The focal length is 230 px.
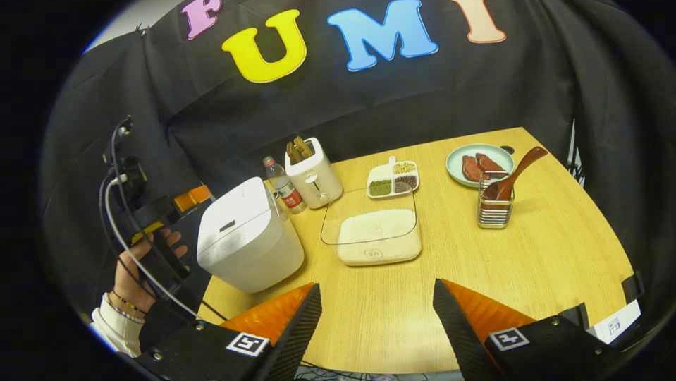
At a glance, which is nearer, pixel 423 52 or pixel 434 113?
pixel 423 52

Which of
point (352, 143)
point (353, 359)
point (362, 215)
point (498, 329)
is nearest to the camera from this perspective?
point (498, 329)

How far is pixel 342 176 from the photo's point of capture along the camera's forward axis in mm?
817

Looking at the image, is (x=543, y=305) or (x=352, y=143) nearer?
(x=543, y=305)

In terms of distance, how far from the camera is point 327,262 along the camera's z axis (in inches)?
21.09

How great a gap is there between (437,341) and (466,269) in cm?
17.0

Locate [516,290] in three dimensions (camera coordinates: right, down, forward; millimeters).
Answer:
(312, 209, 275)

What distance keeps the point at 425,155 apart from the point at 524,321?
2.334ft

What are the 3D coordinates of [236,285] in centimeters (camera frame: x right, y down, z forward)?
(-27.7, 27.4, 50.3)

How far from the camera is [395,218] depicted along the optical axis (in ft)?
1.784

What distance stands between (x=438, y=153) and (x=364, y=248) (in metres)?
0.470

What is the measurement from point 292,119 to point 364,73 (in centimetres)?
33.9

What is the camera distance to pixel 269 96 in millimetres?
789

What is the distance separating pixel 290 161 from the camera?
677mm

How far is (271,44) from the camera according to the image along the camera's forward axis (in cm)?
63.9

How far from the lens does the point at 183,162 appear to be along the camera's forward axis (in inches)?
36.93

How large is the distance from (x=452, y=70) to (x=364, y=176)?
56.5 centimetres

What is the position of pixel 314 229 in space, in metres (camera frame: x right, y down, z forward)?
(-0.070, 0.129, 0.654)

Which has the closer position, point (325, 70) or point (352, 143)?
point (325, 70)

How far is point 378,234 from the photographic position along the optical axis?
52.8 cm

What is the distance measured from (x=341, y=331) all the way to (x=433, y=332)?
181 millimetres

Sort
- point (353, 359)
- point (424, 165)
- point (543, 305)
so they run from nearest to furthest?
point (543, 305) → point (353, 359) → point (424, 165)

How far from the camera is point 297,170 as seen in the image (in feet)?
2.076
